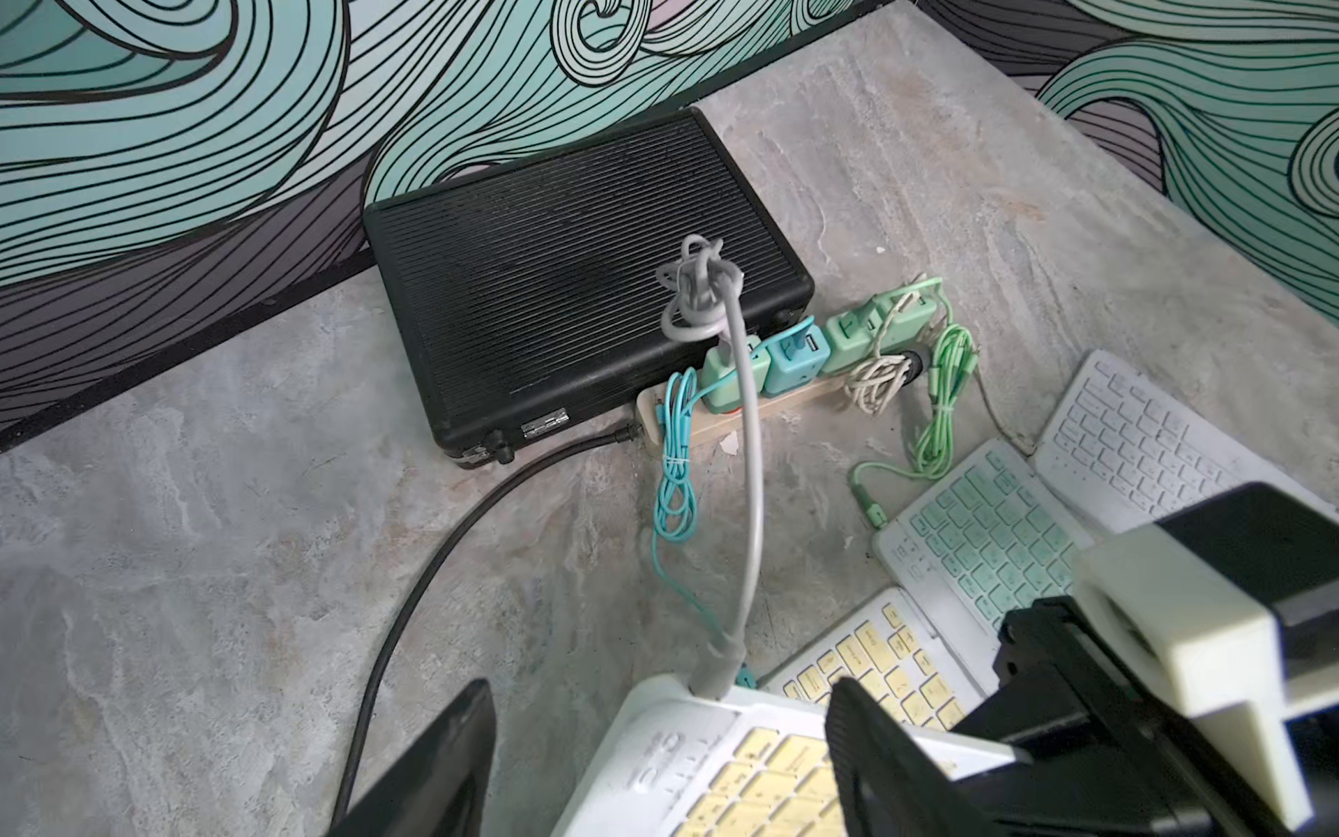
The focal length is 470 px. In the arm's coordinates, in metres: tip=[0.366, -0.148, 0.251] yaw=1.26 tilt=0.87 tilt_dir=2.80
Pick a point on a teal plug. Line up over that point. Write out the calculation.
Teal plug: at (802, 353)
Going straight down, the gripper lands at: (657, 679)
Gap right in the picture ≈ 0.101 m
Gap up in the picture ≈ 0.175 m
Picture right, in the arm's axes = (cos(yaw), sin(yaw)) = (cos(1.26), sin(1.26)) = (0.306, 0.952)
Picture up, in the arm's axes = (-sin(yaw), cos(yaw)) = (-0.952, 0.306)
Move = gap right * picture right + gap up * picture up = 0.101 * (0.306, 0.952) + 0.175 * (-0.952, 0.306) = (-0.136, 0.150) m
Goal = tip + move = (0.366, -0.148) + (-0.136, 0.150) = (0.230, 0.002) m
Distance to move = sqrt((-0.136)^2 + 0.150^2) = 0.202 m
Lined up already (within 0.02 m)? 0.202 >= 0.02, so no
